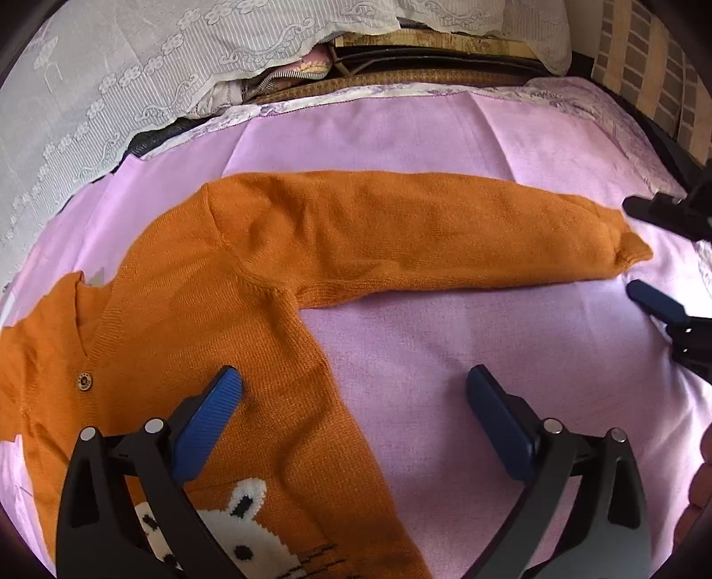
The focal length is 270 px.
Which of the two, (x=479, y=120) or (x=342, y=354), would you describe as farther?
(x=479, y=120)

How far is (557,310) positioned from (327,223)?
14.5 centimetres

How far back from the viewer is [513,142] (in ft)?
0.650

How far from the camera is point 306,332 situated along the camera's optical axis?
11.5 centimetres

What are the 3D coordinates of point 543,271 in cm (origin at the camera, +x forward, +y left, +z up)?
(12.6, -10.6, 1.1)

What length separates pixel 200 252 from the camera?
0.157 m

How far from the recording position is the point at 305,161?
8.82 inches

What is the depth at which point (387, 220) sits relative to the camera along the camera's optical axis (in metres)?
0.161

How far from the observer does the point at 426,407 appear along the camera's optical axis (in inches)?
3.90

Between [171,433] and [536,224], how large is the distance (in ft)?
0.700

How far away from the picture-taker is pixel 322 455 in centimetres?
8.5

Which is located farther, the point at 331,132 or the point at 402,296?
the point at 331,132

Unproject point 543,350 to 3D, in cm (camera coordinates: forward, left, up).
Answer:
(10.5, -9.0, -2.8)

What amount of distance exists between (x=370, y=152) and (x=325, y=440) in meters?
0.217

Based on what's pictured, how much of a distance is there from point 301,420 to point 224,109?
541 mm

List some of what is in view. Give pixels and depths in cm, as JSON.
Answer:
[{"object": "orange knitted cardigan", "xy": [187, 312], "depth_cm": 13.1}, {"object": "pink cloth", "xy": [445, 356], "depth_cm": 11.1}]

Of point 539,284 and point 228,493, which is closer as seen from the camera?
point 228,493

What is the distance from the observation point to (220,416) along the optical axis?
0.087 metres
